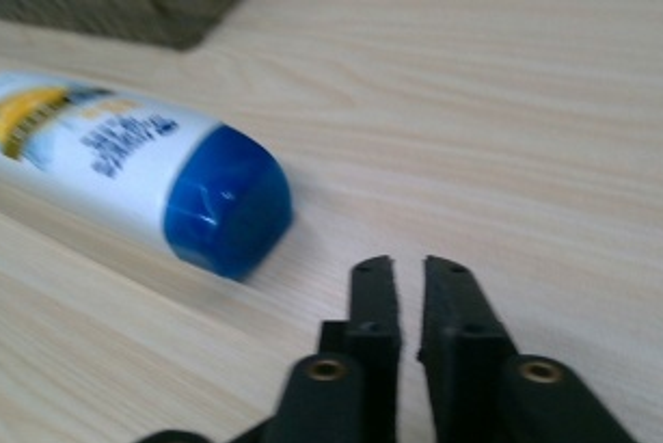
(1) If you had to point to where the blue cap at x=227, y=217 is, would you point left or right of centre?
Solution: Left
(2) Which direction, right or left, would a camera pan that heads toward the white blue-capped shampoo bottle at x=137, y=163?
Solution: Left
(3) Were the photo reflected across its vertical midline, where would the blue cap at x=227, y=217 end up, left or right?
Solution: Right
